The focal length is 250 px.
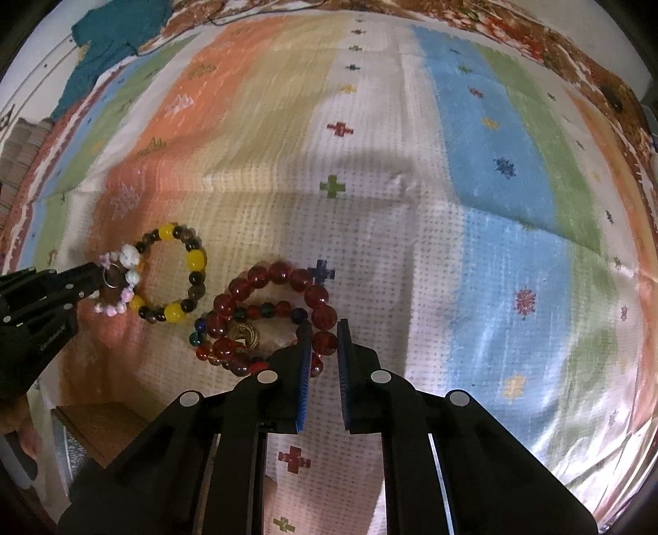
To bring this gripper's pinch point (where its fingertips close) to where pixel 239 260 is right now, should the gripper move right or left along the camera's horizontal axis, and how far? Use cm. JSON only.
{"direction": "left", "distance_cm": 5.6}

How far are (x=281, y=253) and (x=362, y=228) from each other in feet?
0.167

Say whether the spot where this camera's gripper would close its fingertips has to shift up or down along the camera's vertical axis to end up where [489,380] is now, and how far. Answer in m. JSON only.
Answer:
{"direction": "down", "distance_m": 0.033}

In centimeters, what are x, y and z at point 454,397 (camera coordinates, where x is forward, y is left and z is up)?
(6.4, -3.9, -4.0)

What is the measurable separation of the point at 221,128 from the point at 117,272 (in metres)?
0.152

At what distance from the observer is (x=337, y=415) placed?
4.83 inches

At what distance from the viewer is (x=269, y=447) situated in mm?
122

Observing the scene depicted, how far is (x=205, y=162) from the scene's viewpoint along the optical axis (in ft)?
0.565

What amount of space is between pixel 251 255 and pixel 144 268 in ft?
0.304

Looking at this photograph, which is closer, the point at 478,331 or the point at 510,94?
the point at 478,331

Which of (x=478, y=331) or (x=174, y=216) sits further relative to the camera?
(x=174, y=216)

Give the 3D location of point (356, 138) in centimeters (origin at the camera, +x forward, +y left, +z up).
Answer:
(17.0, -2.1, 9.6)

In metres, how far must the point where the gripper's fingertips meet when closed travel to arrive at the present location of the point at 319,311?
0.015

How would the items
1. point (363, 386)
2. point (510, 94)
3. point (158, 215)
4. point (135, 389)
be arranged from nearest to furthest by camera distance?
point (363, 386) < point (135, 389) < point (158, 215) < point (510, 94)

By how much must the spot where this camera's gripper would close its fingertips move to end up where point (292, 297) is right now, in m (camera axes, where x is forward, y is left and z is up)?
(0.014, 0.022, 0.020)

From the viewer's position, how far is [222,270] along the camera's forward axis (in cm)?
15.0

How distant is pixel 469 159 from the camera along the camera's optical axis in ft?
0.543

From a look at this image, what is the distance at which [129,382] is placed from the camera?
0.427ft

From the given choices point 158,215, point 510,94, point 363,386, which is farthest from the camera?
point 510,94

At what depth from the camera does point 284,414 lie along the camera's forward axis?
0.210ft

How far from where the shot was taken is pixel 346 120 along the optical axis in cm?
17.6

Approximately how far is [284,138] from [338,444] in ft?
0.686

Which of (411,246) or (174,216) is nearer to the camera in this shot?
(411,246)

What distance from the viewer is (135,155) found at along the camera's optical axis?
18.7cm

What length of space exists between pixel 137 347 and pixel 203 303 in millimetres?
69

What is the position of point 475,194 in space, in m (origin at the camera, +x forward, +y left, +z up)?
(0.155, -0.106, 0.054)

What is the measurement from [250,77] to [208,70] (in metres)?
0.079
